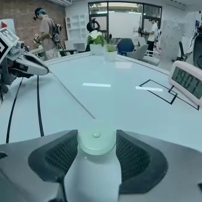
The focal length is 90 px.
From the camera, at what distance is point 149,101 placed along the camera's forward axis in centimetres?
18.8

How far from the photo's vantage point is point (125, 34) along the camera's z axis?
3.33 m

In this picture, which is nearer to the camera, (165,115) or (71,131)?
(71,131)

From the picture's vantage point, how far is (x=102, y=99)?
19.5 centimetres

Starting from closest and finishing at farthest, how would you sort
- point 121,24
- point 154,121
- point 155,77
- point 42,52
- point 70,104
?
point 154,121 → point 70,104 → point 155,77 → point 42,52 → point 121,24

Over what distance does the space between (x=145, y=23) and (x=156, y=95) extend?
4.87 metres

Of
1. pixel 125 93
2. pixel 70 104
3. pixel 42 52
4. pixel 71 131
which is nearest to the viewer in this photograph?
pixel 71 131

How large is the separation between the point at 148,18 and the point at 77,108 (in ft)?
16.65

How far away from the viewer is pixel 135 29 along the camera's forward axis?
9.171 feet

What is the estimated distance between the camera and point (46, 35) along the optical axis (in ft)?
3.53

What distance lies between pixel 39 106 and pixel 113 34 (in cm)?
463.1

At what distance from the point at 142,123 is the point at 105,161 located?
0.09m

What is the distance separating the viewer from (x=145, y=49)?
1.20 metres

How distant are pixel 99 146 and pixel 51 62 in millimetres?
523

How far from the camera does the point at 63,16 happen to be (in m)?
2.57

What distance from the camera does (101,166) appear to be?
98 millimetres

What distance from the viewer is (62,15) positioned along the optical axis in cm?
242.6

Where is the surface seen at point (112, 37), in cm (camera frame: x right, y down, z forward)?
(61.3, -307.7, 350.5)

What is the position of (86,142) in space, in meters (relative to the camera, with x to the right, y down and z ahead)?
(-0.017, 0.050, 0.100)

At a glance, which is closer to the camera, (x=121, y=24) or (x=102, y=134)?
(x=102, y=134)

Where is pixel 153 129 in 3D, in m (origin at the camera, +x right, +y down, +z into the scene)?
(0.091, 0.051, 0.137)

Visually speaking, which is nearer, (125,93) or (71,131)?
(71,131)

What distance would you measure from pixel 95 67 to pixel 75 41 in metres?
4.04
